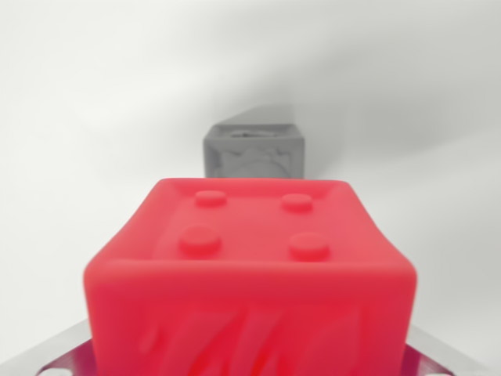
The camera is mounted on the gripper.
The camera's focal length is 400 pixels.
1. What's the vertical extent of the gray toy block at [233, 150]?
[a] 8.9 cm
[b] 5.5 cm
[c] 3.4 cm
b
